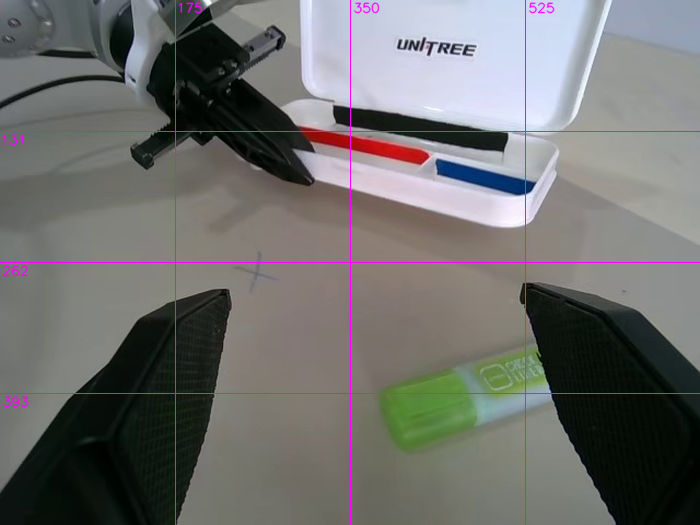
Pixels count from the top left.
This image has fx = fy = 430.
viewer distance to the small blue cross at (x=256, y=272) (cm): 24.0
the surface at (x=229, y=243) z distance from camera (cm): 25.9
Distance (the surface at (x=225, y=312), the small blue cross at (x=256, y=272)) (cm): 14.0
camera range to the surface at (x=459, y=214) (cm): 24.8
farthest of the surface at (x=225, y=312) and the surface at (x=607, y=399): surface at (x=225, y=312)
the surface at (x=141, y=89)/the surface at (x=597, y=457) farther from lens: surface at (x=141, y=89)
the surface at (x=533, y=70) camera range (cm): 29.0
